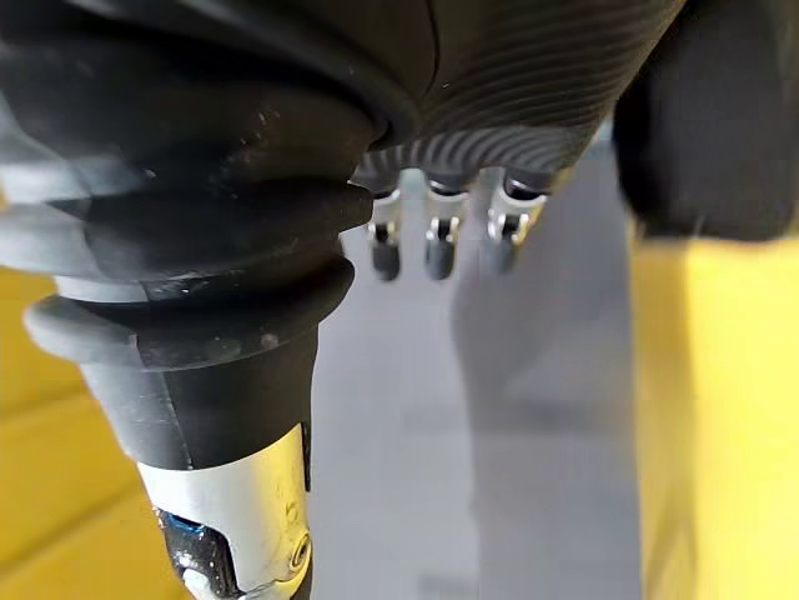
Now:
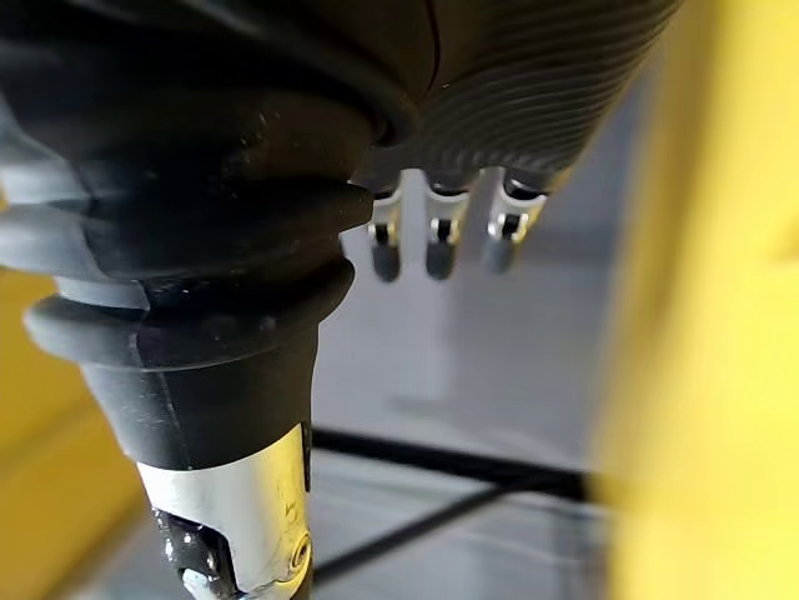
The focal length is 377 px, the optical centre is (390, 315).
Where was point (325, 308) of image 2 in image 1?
on the gripper
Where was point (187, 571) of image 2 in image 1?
on the gripper
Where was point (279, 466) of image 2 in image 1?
on the gripper
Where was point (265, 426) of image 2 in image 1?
on the gripper
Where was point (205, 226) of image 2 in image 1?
on the gripper
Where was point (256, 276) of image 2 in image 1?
on the gripper
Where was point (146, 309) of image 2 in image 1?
on the gripper
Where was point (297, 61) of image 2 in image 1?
on the gripper
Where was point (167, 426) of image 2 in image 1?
on the gripper
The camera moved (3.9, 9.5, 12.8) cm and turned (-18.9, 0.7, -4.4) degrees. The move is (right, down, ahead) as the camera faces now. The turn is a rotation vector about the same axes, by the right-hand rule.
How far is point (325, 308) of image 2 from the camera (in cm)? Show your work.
In image 1: it moves with the camera, so can't triangulate
Depth ≈ 7.2 cm
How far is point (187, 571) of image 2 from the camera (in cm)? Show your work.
In image 1: it moves with the camera, so can't triangulate
Depth ≈ 8.2 cm
